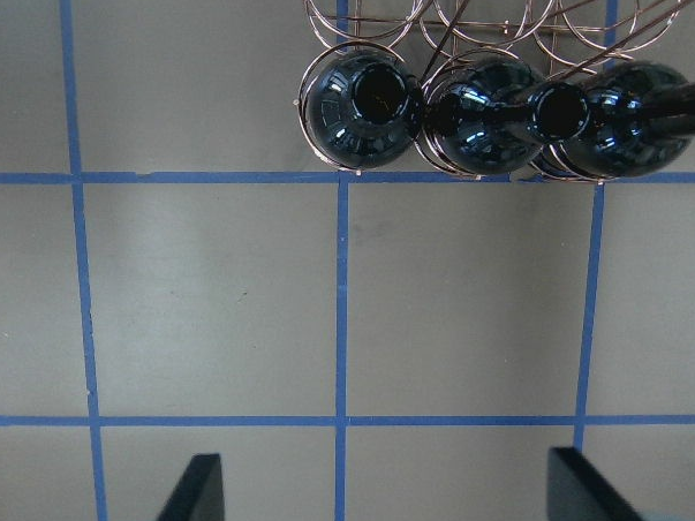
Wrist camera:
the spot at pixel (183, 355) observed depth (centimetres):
51.5
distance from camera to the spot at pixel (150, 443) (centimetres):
52.9
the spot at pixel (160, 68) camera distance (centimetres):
47.2
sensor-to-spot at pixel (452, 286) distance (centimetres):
50.6
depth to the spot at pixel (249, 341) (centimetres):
51.3
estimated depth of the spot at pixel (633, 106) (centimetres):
31.0
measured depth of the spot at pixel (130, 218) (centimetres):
49.3
